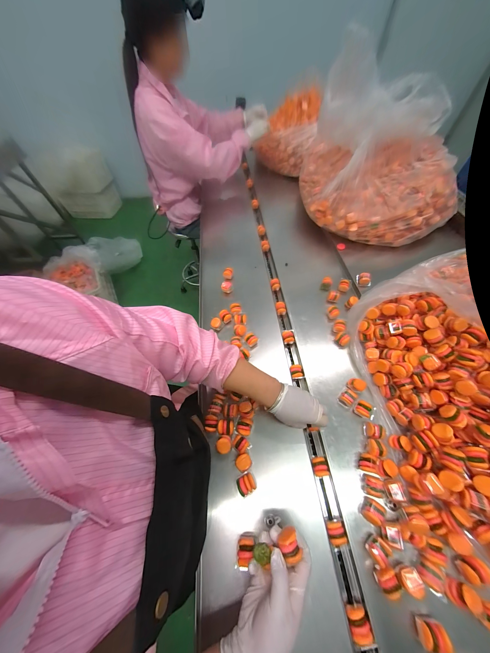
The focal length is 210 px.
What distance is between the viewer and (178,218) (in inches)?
43.97

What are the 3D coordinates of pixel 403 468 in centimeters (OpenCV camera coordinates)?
(30.1, 27.0, 39.4)

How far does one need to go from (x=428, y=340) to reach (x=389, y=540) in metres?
0.38

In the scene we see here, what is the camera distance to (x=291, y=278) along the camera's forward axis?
3.935ft

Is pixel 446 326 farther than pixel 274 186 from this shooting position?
No

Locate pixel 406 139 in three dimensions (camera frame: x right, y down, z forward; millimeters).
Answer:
(509, -589, 655)

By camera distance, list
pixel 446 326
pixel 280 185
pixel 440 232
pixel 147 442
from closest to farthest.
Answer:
pixel 147 442 < pixel 446 326 < pixel 440 232 < pixel 280 185

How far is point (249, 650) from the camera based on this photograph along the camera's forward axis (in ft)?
0.82

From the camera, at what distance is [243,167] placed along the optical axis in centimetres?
116.7

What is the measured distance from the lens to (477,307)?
0.43m

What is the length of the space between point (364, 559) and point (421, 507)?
135 mm

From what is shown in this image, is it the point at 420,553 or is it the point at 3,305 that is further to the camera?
the point at 420,553

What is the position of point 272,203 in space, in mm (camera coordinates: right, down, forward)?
(141, -631, 1066)

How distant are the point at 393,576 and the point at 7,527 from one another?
513 millimetres

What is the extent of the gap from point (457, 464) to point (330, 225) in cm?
70.6

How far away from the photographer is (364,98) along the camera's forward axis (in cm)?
57.9

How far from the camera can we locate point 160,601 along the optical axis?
19.3cm

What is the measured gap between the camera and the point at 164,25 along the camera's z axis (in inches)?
26.24

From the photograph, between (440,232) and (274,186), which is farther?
(274,186)

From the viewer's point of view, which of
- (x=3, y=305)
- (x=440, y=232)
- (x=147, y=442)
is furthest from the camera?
(x=440, y=232)

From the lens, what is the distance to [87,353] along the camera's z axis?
0.20m

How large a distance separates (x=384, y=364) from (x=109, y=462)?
522mm

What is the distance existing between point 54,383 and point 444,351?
0.63m
